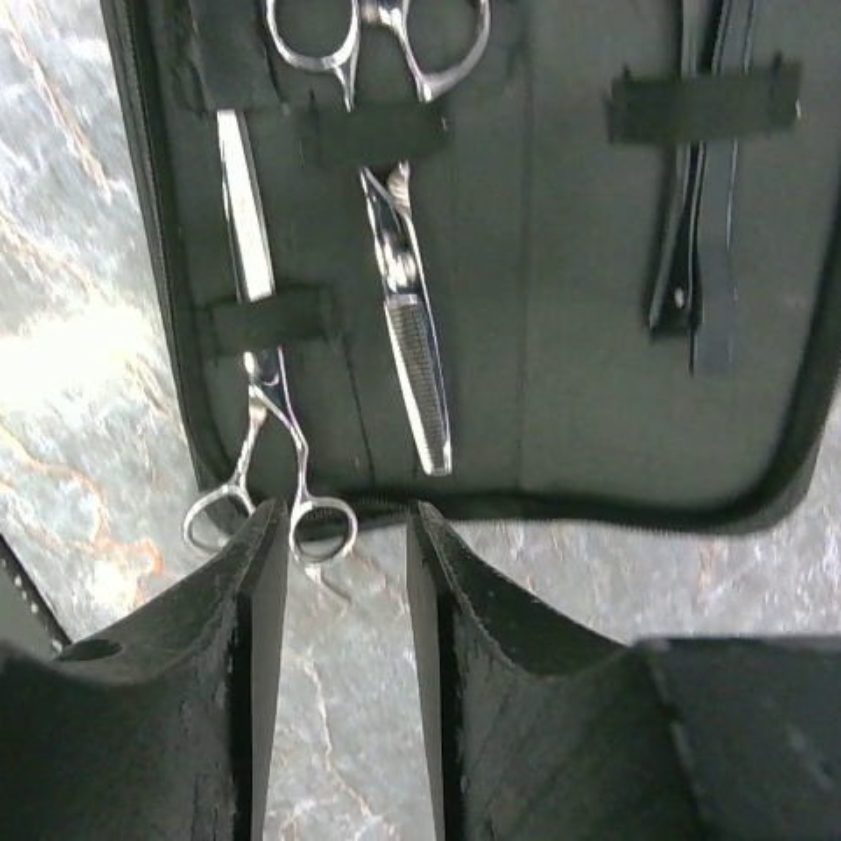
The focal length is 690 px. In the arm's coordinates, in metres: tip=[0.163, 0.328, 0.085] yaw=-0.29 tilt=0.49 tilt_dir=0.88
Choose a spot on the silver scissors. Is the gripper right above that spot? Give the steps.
Silver scissors: pixel (268, 398)
Spot straight below the gripper: (302, 395)
Error right in the picture ≈ -0.010 m
Error up in the picture ≈ 0.000 m
Picture right, in the arm's axes = (cos(yaw), sin(yaw)) = (cos(-0.29), sin(-0.29)) = (0.958, -0.286)
Picture up, in the arm's axes = (-sin(yaw), cos(yaw)) = (0.286, 0.958)
Move = error right × picture right + error up × picture up = -0.010 × (0.958, -0.286) + 0.000 × (0.286, 0.958) = (-0.010, 0.003) m
Goal = tip + move = (0.163, 0.328) + (-0.010, 0.003) = (0.153, 0.331) m
Distance to move = √((-0.010)² + 0.003²) = 0.010 m
Lined up (within 0.02 m)? 0.010 < 0.02, so yes
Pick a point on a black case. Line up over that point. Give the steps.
Black case: pixel (554, 162)
Spot straight below the gripper: (302, 395)
Error right in the picture ≈ 0.078 m
Error up in the picture ≈ 0.068 m
Picture right, in the arm's axes = (cos(yaw), sin(yaw)) = (cos(-0.29), sin(-0.29)) = (0.958, -0.286)
Picture up, in the arm's axes = (-sin(yaw), cos(yaw)) = (0.286, 0.958)
Move = error right × picture right + error up × picture up = 0.078 × (0.958, -0.286) + 0.068 × (0.286, 0.958) = (0.094, 0.043) m
Goal = tip + move = (0.163, 0.328) + (0.094, 0.043) = (0.257, 0.371) m
Distance to move = √(0.094² + 0.043²) = 0.103 m
Lined up before the move (within 0.02 m)? 0.103 ≥ 0.02, so no
